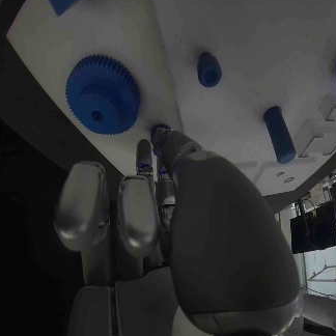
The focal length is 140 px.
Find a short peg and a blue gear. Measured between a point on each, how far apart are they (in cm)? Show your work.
Short peg: pixel (208, 69), depth: about 6.2 cm
Blue gear: pixel (102, 90), depth: about 7.6 cm
Difference in the image plane: about 6.8 cm
Depth difference = 7.6 - 6.2 = 1.4 cm
Distance = sqrt(difference in the image plane^2 + depth difference^2) = sqrt(6.8^2 + 1.4^2) = 6.9 cm
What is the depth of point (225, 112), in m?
0.11
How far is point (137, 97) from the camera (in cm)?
9.6
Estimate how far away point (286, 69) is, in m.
0.07
